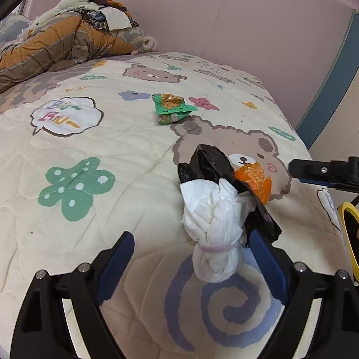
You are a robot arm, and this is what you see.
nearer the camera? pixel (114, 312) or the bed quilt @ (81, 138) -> pixel (114, 312)
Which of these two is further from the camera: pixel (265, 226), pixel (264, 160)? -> pixel (264, 160)
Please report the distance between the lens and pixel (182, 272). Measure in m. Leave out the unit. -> 0.125
